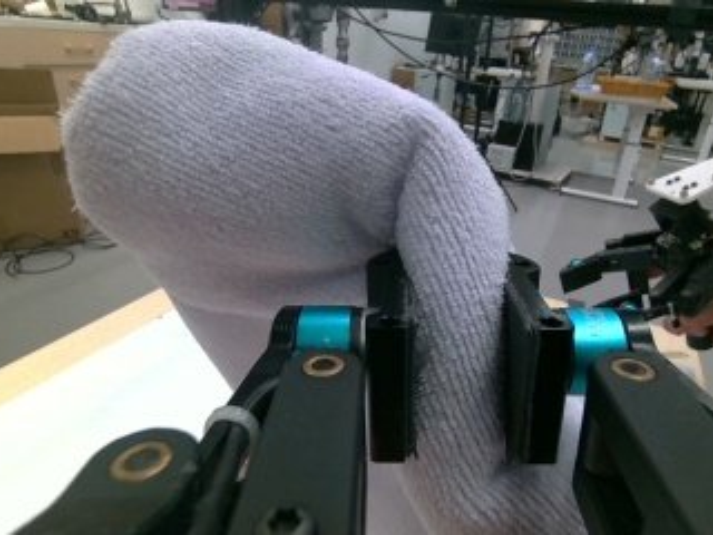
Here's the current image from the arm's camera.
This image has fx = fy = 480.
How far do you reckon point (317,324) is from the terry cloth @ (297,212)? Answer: 0.9 in
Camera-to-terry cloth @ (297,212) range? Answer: 3.6 in
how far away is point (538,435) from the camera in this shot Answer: 3.0 in
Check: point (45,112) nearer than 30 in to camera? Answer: nope
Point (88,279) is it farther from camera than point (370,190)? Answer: yep
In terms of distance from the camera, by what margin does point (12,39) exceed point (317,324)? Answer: 81.7 in
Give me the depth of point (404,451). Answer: 3.2 in
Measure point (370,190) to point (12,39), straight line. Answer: 106.2 in
